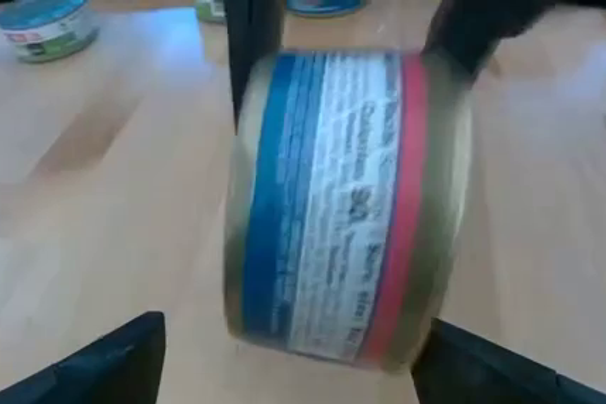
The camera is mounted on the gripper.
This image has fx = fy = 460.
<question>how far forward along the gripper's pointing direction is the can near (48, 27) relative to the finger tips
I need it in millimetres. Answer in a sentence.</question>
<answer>Projected onto the approach axis, the distance from the fingertips to the can near (48, 27) comes to 358 mm.</answer>
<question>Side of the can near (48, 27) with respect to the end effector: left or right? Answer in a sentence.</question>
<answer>The side of the gripper that the can near (48, 27) is on is the left.</answer>
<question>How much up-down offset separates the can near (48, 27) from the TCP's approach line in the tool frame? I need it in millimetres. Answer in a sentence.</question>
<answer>The vertical component of the can near (48, 27)'s offset from the gripper axis, in the wrist image, is 111 mm up.</answer>
